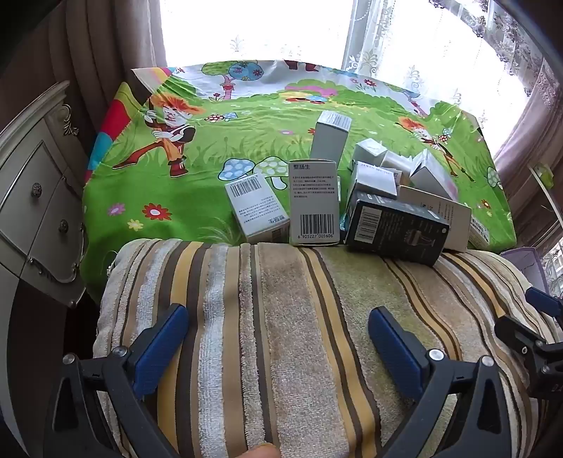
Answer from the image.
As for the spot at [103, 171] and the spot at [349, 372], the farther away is the spot at [103, 171].
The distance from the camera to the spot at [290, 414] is 69 mm.
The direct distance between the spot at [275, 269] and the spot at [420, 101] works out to 805 mm.
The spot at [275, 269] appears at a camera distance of 135 mm.
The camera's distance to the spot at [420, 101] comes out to 508 mm.
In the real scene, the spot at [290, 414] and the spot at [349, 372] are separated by 34 mm, point to point.
